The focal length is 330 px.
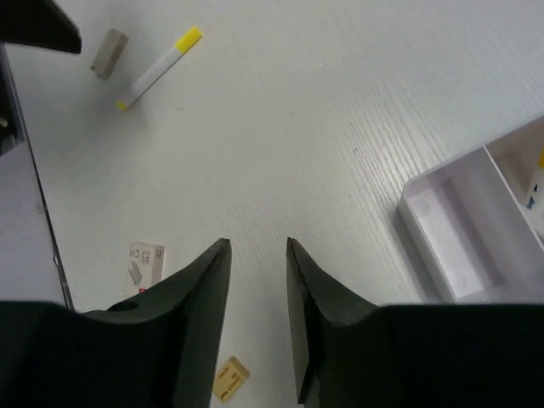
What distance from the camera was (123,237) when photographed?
35.5cm

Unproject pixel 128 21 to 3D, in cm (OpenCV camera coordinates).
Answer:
(-16.9, -22.1, 38.8)

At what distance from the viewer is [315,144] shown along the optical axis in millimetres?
306

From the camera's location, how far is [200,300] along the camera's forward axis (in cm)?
8.3

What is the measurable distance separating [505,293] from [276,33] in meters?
0.30

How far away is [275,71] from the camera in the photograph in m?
0.33

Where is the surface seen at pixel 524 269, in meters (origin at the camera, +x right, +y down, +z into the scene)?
(0.152, 0.037, 0.198)

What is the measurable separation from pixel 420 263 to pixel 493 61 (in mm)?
177

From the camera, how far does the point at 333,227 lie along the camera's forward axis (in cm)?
29.3

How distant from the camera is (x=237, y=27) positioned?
1.129 feet

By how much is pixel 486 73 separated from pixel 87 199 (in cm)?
41.2

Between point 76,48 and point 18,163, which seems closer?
point 76,48

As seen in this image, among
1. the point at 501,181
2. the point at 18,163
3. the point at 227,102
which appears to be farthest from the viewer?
the point at 18,163

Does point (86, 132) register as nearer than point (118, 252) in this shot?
No

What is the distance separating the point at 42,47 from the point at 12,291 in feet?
0.98

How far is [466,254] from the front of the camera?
25.9 centimetres

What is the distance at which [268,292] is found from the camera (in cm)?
30.3

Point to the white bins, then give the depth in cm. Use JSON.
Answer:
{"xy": [476, 229], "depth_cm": 25.7}
